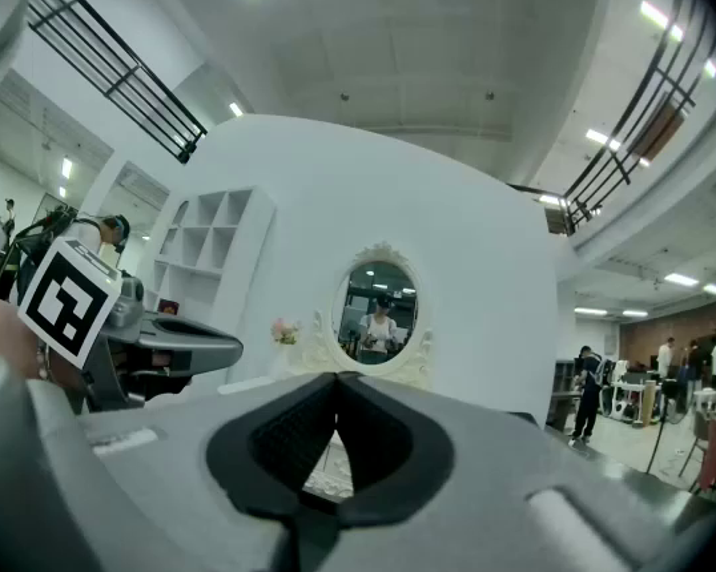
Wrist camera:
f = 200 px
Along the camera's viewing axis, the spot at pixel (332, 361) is 98.2 centimetres out.
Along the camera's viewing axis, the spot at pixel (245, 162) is 150.2 centimetres out.
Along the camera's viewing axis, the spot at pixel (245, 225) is 106.8 centimetres out.
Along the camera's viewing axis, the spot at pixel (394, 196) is 116.9 centimetres out.
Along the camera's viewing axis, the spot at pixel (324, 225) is 119.0 centimetres out.
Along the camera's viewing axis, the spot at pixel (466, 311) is 96.7 centimetres out.
